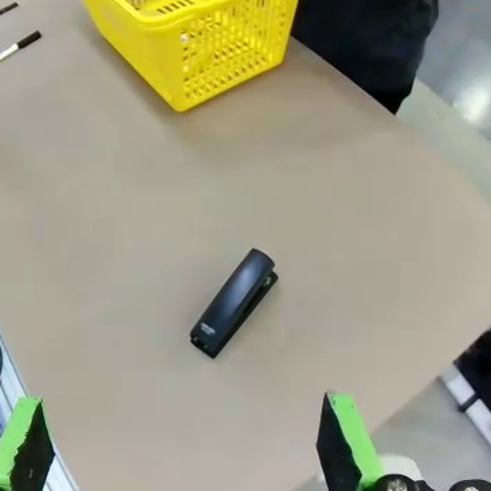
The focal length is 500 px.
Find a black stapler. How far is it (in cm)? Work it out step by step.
Position in the image: (252, 279)
Edges: (198, 348), (269, 257)
Span in pixels = √((269 - 198)² + (348 - 257)²) = 115 px
Actual span ≈ 11.8 cm
Depth = focal length · actual span / span in pixels = 500 · 11.8 / 115 = 51.3 cm
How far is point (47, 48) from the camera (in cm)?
82.3
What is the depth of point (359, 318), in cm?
51.7
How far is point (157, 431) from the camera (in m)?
0.487
